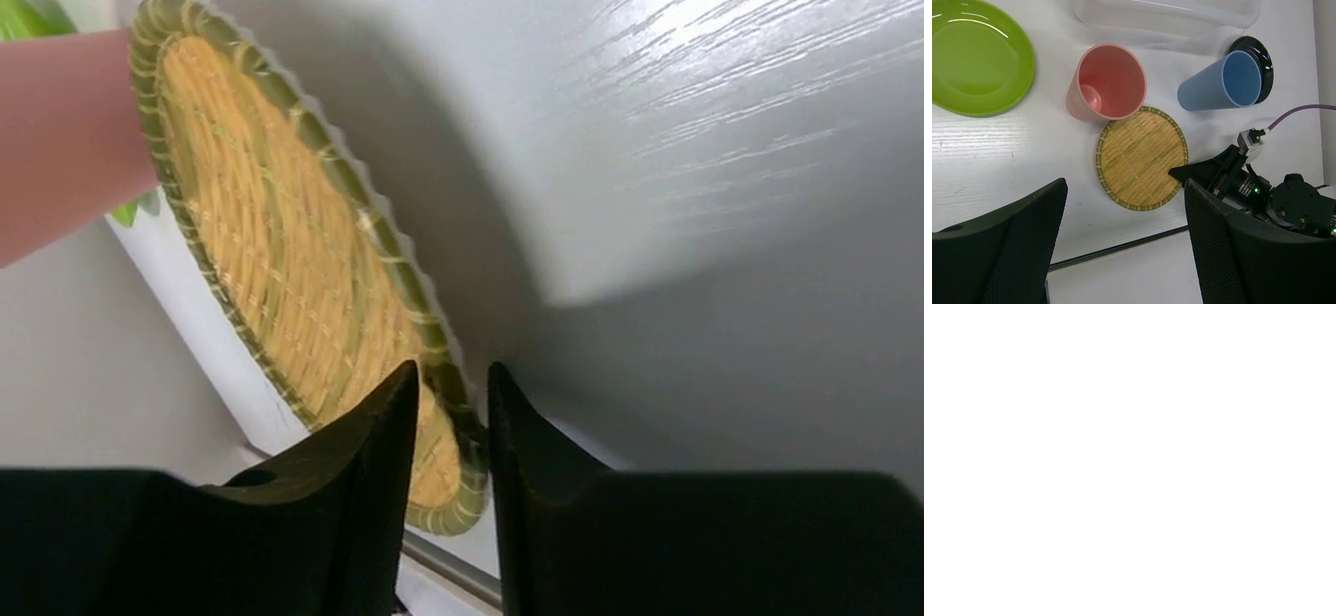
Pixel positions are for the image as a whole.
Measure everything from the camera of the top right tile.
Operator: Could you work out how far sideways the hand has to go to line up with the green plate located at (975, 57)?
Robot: left 8.2 inches
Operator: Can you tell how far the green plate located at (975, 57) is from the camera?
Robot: 13.0 inches
